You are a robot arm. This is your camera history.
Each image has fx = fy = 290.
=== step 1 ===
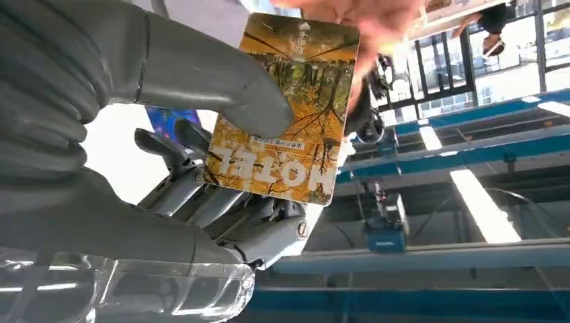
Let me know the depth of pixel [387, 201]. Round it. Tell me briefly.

About 7 feet.

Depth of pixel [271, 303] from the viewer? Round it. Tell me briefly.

Roughly 7 feet.

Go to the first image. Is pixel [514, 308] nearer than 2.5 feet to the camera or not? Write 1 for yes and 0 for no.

0

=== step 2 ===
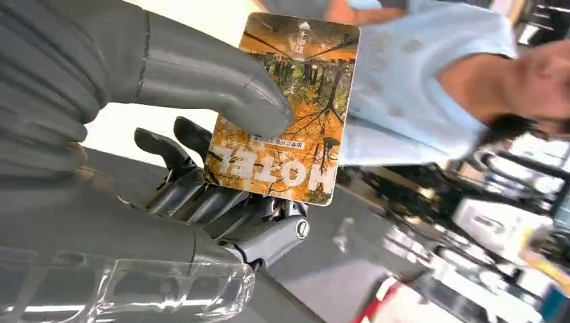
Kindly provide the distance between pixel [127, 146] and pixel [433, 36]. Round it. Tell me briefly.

Around 2 feet.

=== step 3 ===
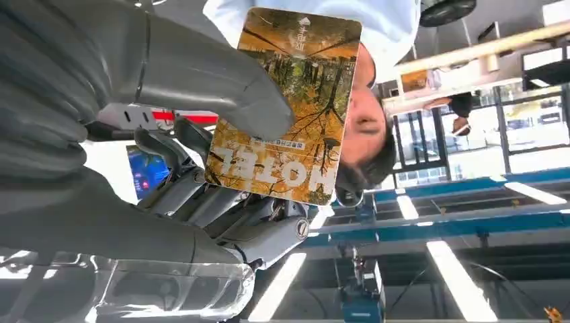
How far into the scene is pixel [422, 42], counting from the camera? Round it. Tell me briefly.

8 feet from the camera.

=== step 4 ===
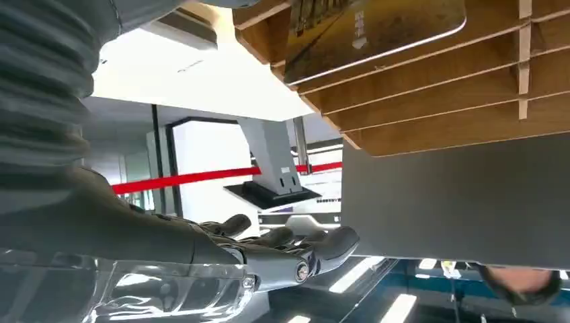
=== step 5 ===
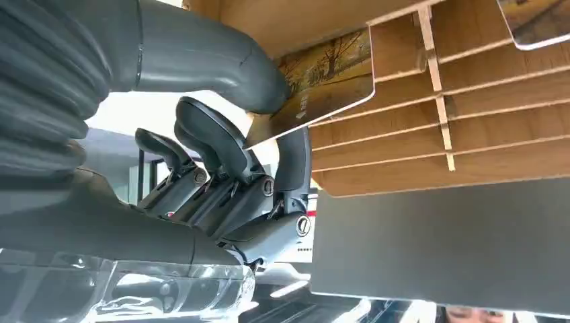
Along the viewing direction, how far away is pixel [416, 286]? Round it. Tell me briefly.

Roughly 1 foot from the viewpoint.

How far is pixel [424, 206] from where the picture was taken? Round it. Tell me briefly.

I'd estimate 1 foot.

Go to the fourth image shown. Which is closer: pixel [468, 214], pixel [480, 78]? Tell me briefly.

Pixel [480, 78], I think.

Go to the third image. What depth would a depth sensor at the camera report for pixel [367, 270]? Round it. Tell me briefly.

6 feet from the camera.

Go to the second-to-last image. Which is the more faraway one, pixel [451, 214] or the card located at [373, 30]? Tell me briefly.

Pixel [451, 214] is more distant.

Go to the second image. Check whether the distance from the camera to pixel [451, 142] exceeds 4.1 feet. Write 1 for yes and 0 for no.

0

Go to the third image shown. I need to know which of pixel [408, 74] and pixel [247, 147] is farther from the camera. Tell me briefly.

Pixel [408, 74] sits farther back.

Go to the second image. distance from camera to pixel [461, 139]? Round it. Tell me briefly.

I'd estimate 2 feet.

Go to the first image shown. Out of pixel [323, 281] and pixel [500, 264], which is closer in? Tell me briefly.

Should be pixel [500, 264].

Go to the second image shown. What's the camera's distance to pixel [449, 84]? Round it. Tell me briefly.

It's about 2 feet away.

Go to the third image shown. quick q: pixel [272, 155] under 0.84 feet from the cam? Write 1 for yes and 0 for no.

1

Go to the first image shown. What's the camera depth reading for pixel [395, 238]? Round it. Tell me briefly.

Roughly 6 feet.

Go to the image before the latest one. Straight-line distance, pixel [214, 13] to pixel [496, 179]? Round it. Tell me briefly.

It comes to 1 foot.

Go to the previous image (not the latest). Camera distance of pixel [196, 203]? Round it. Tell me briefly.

Its depth is about 12 feet.

